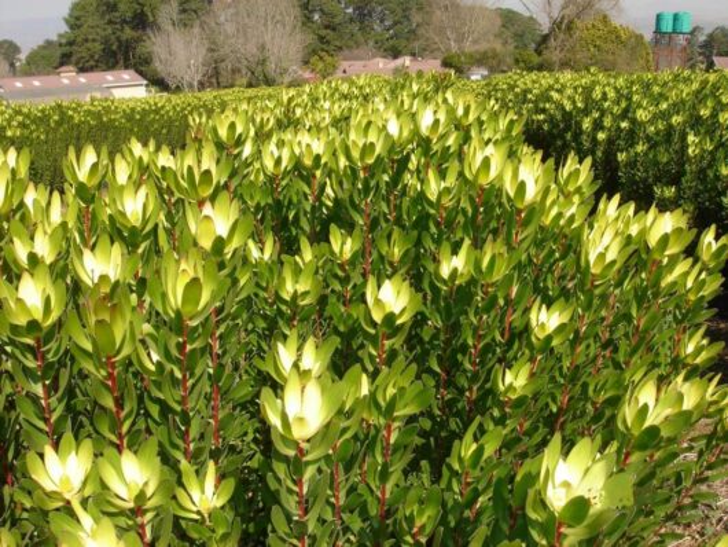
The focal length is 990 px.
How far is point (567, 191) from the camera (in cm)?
118.2
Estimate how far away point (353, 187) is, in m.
1.181
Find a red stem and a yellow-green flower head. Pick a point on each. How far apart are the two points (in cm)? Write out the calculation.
Red stem: pixel (186, 392), depth ≈ 109.3 cm
Yellow-green flower head: pixel (583, 481), depth ≈ 106.9 cm
Difference in the image plane ≈ 44.1 cm
Depth difference = 109.3 - 106.9 = 2.4 cm
Distance = √(difference in the image plane² + depth difference²) = √(44.1² + 2.4²) = 44.2 cm
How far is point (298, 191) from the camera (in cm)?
120.3
